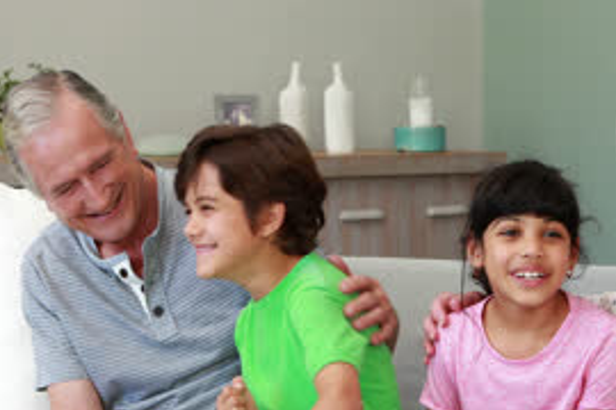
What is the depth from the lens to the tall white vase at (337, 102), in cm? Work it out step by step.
Edges: (336, 61), (340, 154)
True span across the line of sight: about 31.7 cm
Apparent span = sqrt((340 - 336)^2 + (154 - 61)^2) = 93 px
Focal length: about 1260 px
Depth = focal length * true span / apparent span = 1260 * 31.7 / 93 = 429.5 cm
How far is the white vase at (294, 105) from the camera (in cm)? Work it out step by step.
Edges: (298, 60), (301, 135)
True span across the line of sight: about 25.3 cm
Apparent span = sqrt((301 - 298)^2 + (135 - 60)^2) = 75 px
Depth = focal length * true span / apparent span = 1260 * 25.3 / 75 = 425.0 cm
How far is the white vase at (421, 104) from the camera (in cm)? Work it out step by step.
Edges: (419, 75), (422, 127)
True span across the line of sight: about 18.3 cm
Apparent span = sqrt((422 - 419)^2 + (127 - 75)^2) = 52 px
Depth = focal length * true span / apparent span = 1260 * 18.3 / 52 = 443.4 cm
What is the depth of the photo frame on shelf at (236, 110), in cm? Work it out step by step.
Edges: (214, 108), (258, 108)
True span across the line of sight: about 15.6 cm
Apparent span = 258 - 214 = 44 px
Depth = focal length * true span / apparent span = 1260 * 15.6 / 44 = 446.7 cm
